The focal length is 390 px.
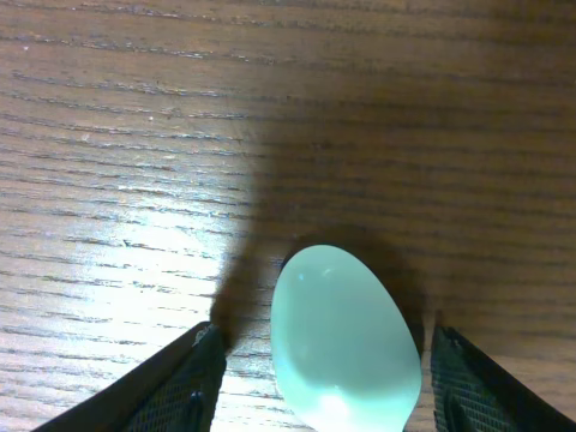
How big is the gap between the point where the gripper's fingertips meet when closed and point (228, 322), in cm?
2.4

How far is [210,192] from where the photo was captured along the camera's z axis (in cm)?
9.0

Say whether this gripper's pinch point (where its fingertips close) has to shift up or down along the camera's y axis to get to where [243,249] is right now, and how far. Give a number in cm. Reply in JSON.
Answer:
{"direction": "up", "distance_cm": 2.7}

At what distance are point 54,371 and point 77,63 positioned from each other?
7.9 cm

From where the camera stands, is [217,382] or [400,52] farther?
[217,382]

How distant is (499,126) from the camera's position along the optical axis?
7.9 cm

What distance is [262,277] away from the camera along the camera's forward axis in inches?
3.73

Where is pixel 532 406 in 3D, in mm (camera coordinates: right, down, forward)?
(40, 31, 60)

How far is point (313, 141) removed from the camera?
3.33 inches

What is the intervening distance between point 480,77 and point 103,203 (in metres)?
0.088

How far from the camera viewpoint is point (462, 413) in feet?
0.271

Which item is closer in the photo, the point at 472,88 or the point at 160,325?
the point at 472,88

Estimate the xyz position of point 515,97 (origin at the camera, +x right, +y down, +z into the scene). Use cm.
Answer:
(4.8, -2.5, 7.7)

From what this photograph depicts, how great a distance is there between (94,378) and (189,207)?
5.6 centimetres

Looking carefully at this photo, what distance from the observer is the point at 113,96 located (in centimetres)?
8.7

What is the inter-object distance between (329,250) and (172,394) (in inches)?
1.73

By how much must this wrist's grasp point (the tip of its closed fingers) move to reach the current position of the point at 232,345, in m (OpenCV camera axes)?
(-0.022, -0.002, 0.006)

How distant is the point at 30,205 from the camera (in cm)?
9.7

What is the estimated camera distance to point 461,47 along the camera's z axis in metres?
0.076

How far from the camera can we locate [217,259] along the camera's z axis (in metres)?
0.095

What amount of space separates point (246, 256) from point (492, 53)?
0.069 meters

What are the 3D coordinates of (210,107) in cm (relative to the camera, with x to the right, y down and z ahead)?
(-1.6, -2.3, 8.5)

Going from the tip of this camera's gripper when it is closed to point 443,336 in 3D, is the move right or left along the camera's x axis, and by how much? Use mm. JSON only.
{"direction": "right", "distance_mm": 28}
